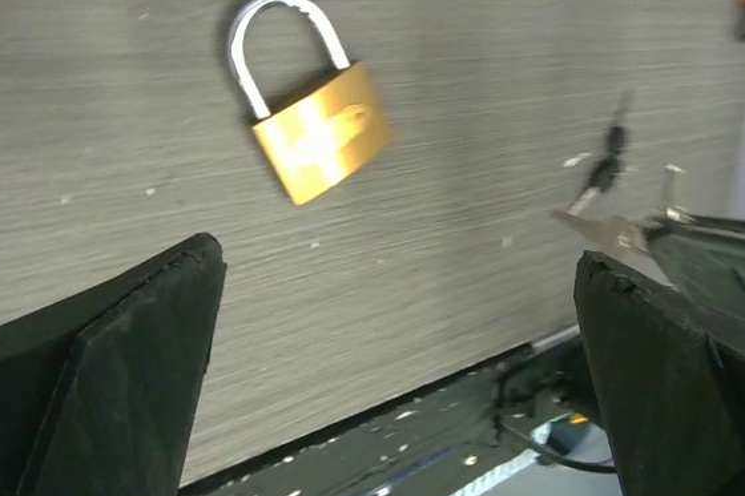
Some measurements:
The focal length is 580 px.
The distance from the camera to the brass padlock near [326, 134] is 295 mm.
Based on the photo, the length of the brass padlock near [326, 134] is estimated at 98 mm.
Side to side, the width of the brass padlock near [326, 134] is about 57 mm.
